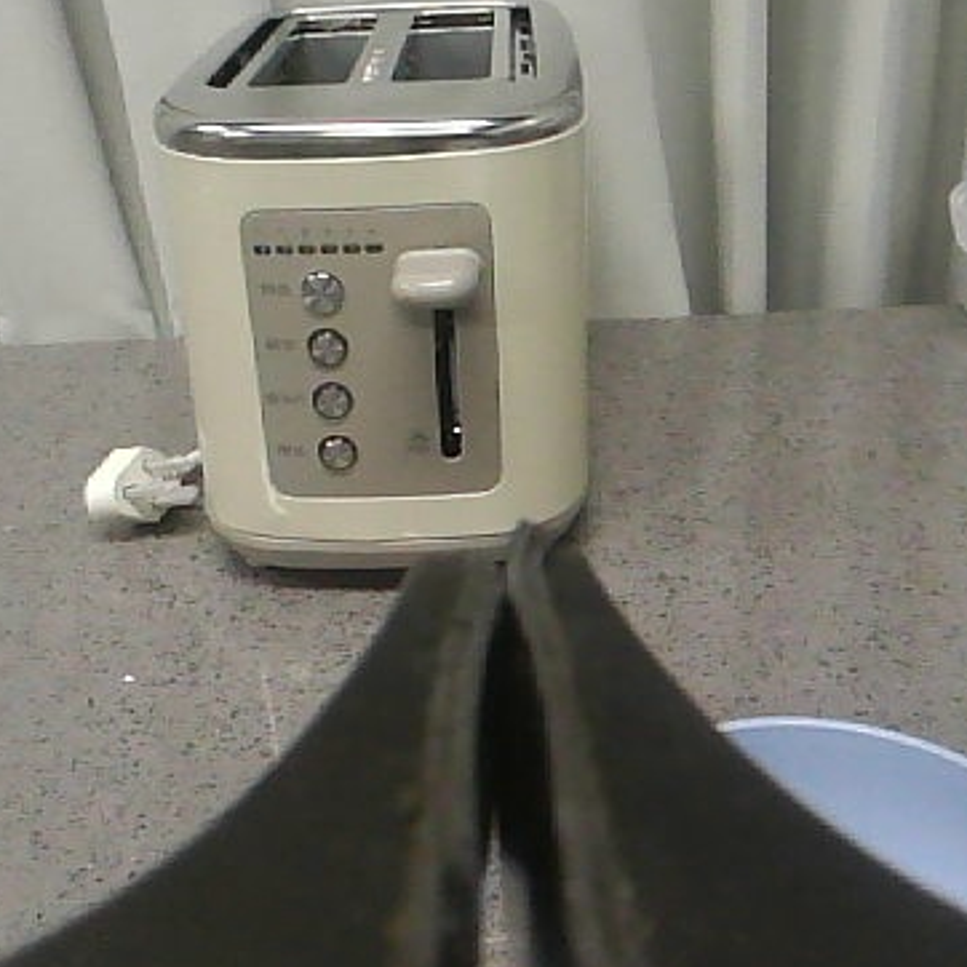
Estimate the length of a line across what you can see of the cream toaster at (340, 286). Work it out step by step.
Physical size ~ 14.2 cm
Edges: (178, 295), (586, 274)
Size in the image = sqrt((586 - 178)**2 + (295 - 274)**2) = 409 px
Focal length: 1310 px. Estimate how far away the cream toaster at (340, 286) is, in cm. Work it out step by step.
Depth = focal length * physical size / size in the image = 1310 * 14.2 / 409 = 45.5 cm
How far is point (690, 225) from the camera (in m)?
0.713
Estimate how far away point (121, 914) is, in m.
0.066
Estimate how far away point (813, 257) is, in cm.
73.5
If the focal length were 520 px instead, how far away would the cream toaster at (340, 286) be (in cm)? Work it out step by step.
Depth = focal length * physical size / size in the image = 520 * 14.2 / 409 = 18.1 cm
